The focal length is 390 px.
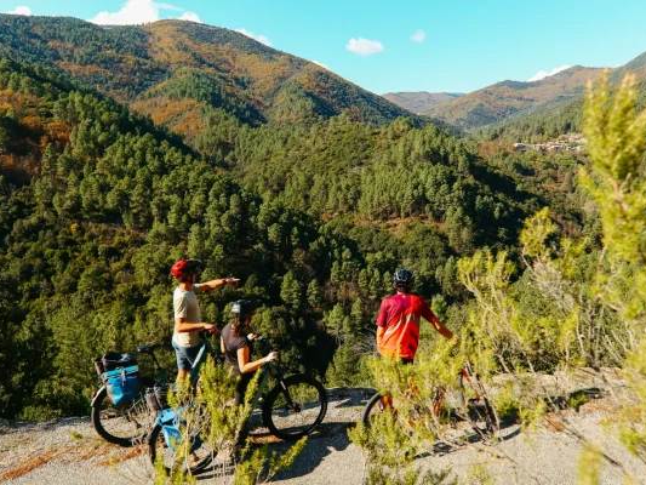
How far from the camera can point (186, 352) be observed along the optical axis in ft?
18.9

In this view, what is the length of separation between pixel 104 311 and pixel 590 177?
52.8 m

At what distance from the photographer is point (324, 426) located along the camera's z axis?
658cm

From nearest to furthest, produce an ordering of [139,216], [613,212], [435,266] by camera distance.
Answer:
[613,212]
[139,216]
[435,266]

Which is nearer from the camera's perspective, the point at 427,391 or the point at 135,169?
the point at 427,391

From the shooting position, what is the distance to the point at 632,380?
2192 millimetres

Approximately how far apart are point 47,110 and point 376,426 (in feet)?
312

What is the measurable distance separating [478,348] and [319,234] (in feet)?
243

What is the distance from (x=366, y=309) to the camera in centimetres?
6434

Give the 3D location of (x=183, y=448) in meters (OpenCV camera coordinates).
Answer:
(-1.15, 1.70, 3.27)

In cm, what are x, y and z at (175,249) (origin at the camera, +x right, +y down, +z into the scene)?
(-2174, 100, 5827)

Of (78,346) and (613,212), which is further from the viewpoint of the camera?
(78,346)

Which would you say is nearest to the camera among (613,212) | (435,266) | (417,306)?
(613,212)

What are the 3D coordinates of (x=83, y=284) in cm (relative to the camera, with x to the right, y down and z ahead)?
(-2981, 522, 4962)

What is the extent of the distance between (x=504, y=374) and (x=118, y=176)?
242ft

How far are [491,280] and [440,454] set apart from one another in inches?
126

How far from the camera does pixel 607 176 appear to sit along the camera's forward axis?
1952 mm

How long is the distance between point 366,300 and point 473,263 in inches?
2508

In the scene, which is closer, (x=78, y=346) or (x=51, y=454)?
(x=51, y=454)

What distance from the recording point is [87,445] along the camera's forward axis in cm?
658

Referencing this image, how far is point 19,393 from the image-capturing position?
50.2 feet

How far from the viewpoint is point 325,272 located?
7278 cm

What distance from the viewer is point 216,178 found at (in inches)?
2818
